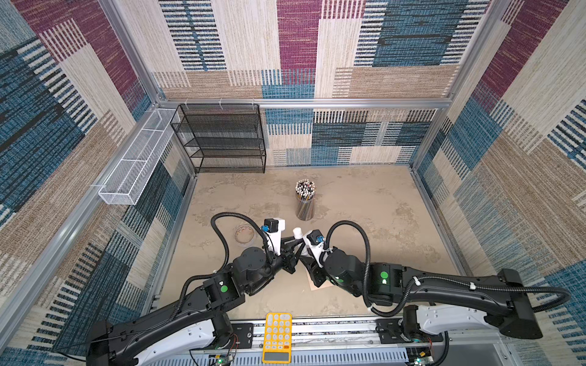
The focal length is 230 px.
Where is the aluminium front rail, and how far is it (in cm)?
(357, 332), 76.7 cm
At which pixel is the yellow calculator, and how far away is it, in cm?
(277, 344), 71.9 cm
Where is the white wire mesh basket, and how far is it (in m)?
(123, 185), 0.713 m
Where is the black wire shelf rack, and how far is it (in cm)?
(216, 138), 111.5 cm
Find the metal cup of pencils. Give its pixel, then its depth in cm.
(305, 189), 89.0 cm
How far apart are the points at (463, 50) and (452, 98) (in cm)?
17.0
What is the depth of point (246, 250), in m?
0.52
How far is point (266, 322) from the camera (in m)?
0.77
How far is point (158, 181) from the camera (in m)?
0.96
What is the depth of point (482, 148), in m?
0.81
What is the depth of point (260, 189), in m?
1.14
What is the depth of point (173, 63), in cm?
83.9
